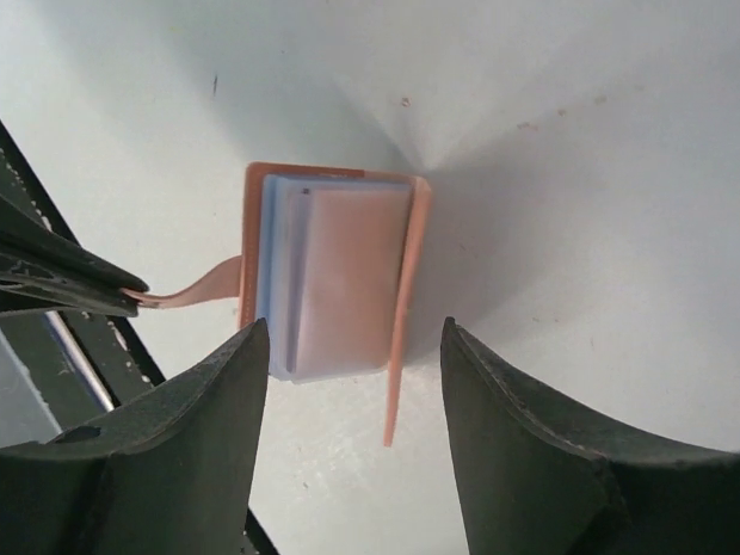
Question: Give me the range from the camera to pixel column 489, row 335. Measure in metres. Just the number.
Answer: 0.253

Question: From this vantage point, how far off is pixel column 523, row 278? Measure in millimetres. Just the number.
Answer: 240

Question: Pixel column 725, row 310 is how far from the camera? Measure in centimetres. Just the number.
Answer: 20.9

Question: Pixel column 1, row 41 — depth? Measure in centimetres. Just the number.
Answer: 35.6

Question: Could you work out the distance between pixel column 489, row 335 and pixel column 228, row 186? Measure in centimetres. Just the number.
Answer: 17.0

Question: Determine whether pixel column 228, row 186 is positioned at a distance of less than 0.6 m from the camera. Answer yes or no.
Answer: yes

